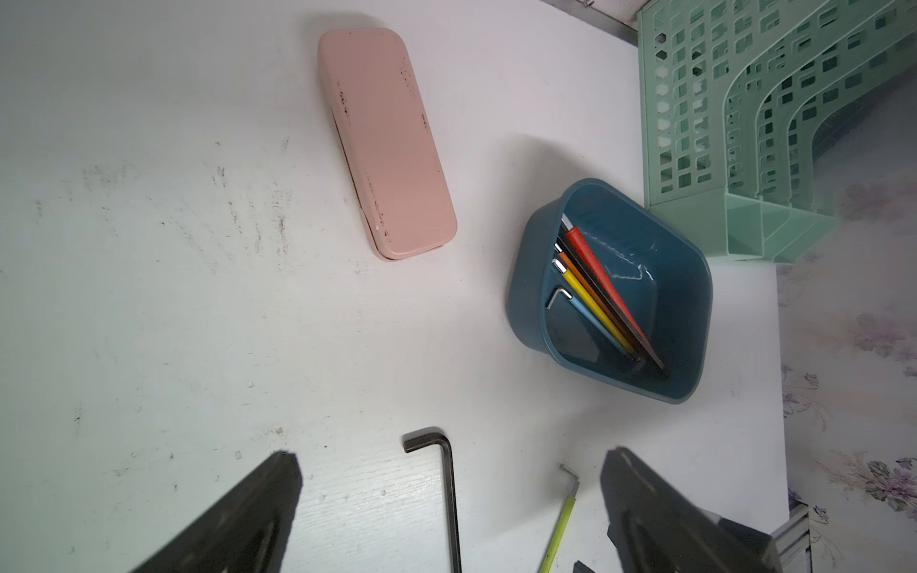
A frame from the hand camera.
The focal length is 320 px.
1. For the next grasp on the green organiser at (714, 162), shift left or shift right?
right
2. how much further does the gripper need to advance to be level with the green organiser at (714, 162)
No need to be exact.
32 cm
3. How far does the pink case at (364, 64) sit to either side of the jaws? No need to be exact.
left: 7 cm
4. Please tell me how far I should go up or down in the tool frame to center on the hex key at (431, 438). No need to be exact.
down: 15 cm
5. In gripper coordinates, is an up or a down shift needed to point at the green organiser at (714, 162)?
up
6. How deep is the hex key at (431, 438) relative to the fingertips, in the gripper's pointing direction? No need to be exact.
13 cm
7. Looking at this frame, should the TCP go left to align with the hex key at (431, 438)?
yes
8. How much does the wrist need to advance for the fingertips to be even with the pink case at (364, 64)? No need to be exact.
22 cm
